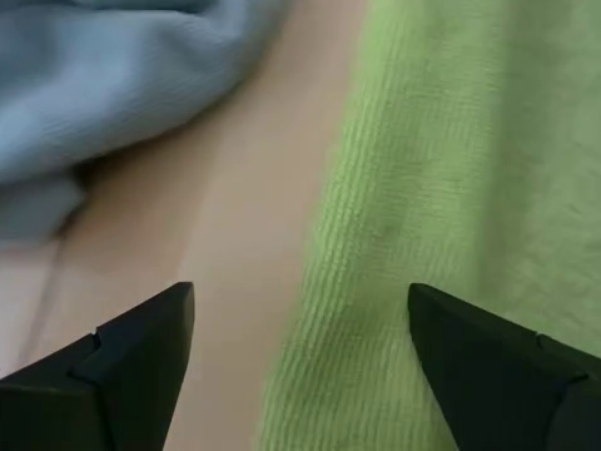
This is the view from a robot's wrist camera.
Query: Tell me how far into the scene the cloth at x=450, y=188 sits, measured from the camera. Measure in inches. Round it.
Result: around 5 in
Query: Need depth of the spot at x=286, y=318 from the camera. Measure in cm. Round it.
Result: around 12 cm
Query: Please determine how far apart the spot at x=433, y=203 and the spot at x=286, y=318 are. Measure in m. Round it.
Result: around 0.06 m
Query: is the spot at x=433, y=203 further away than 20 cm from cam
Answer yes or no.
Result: no
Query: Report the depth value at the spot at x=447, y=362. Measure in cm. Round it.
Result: around 9 cm
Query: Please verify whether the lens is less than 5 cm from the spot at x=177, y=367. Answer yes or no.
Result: no
